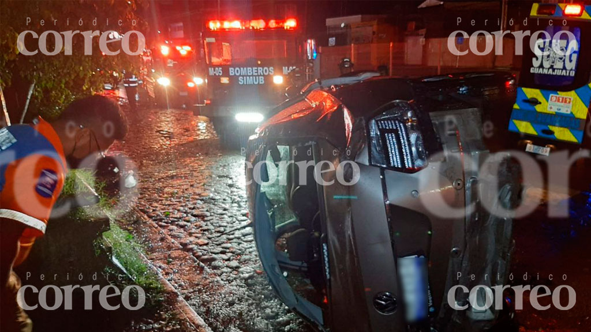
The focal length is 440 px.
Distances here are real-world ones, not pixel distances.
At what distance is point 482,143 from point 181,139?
9373 millimetres

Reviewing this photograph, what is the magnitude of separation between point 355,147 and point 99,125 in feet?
4.82

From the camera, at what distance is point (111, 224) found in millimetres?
5012

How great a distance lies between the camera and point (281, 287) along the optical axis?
307 centimetres

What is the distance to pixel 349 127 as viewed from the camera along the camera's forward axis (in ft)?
7.98

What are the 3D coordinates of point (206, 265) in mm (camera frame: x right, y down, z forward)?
(-897, 1008, 4480)

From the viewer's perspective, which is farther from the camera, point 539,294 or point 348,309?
point 539,294

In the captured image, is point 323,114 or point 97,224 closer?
point 323,114

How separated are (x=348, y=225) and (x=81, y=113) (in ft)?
5.39

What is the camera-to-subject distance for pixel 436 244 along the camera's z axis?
7.97 feet

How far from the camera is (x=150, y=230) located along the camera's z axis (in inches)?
213

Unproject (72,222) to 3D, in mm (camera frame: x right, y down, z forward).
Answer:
(-1761, 444, 3496)

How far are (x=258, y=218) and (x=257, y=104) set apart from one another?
7.41 m

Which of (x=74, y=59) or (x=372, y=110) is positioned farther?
(x=74, y=59)

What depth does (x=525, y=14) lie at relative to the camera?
41.9ft

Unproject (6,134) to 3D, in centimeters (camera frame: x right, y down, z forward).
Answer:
(-131, -14, 200)

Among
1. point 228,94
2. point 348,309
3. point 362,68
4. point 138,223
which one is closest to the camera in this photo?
point 348,309

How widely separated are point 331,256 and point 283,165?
1765 millimetres

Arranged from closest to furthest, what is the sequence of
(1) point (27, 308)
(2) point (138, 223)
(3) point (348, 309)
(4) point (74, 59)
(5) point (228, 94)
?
(3) point (348, 309)
(1) point (27, 308)
(4) point (74, 59)
(2) point (138, 223)
(5) point (228, 94)

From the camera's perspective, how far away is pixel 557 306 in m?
3.53

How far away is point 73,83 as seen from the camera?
14.8 feet

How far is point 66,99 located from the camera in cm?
522

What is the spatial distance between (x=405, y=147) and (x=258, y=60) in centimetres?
838
